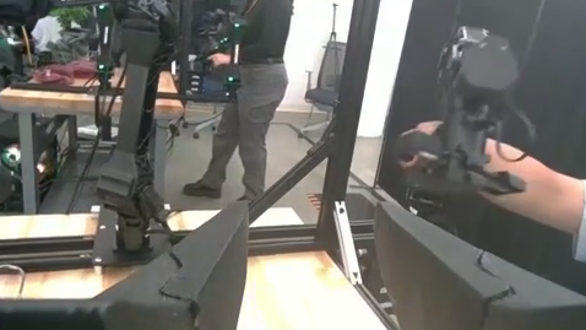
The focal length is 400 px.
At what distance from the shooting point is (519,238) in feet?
7.599

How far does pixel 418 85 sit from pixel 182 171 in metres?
1.912

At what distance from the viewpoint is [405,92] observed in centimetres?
310.4

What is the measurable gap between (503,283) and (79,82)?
7.105 ft

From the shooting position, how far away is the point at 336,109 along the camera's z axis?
708 mm

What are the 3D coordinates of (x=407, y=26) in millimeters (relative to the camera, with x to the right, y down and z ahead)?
(871, -1057, 3021)

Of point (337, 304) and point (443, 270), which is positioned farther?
point (337, 304)

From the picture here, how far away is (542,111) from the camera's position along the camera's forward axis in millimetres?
2065

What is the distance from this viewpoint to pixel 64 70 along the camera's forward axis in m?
1.940

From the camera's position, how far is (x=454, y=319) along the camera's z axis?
0.231 feet

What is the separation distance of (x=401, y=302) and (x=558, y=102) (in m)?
2.313

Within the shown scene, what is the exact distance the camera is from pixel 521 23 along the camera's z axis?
7.017 ft

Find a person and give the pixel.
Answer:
[261, 64]

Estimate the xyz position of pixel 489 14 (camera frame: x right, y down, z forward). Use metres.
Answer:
(1.152, -0.885, 2.328)

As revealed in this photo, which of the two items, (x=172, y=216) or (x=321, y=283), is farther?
(x=172, y=216)

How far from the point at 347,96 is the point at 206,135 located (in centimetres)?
343.2

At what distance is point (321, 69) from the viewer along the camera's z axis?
4847mm

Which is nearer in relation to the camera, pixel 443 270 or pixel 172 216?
pixel 443 270
